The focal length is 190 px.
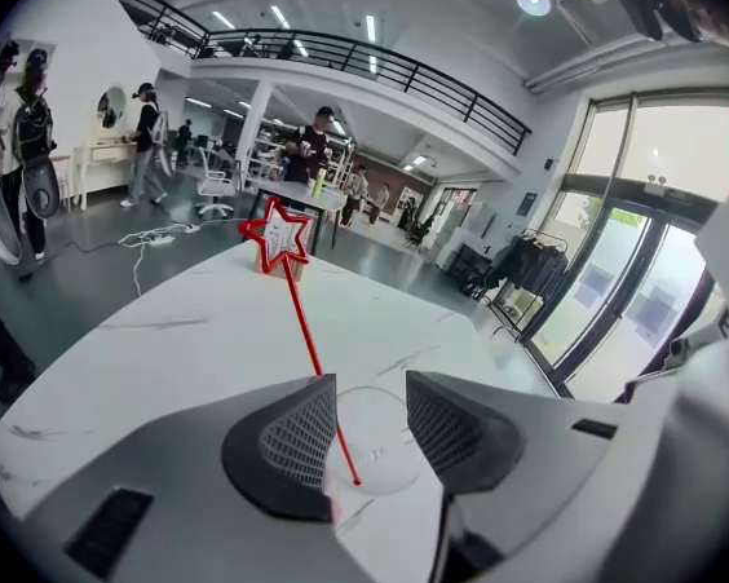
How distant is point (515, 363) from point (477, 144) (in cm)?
359.6

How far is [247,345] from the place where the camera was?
248 mm

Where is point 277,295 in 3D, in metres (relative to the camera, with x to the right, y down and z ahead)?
(-0.166, 0.008, 0.357)

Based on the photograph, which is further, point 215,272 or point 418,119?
point 418,119

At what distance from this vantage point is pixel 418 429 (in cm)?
9.4

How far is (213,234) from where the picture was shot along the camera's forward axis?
181.7 cm

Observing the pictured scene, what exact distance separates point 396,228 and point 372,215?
2.221ft

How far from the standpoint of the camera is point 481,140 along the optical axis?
2555 millimetres

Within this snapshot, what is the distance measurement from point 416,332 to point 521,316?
10.294 feet

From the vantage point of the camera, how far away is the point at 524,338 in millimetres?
2386

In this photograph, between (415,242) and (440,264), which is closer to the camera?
(440,264)

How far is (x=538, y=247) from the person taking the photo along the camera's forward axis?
6.571ft

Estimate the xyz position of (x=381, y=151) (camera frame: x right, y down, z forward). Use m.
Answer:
(0.429, -3.583, 4.325)

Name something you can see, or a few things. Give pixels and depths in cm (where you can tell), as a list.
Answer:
- cup [381, 447]: 19.9 cm
- stick [299, 308]

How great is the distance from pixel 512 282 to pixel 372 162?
4.318m

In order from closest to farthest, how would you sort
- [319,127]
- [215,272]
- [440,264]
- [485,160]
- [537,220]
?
1. [215,272]
2. [319,127]
3. [537,220]
4. [485,160]
5. [440,264]

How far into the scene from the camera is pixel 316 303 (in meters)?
0.384

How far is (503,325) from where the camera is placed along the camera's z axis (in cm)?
272.5
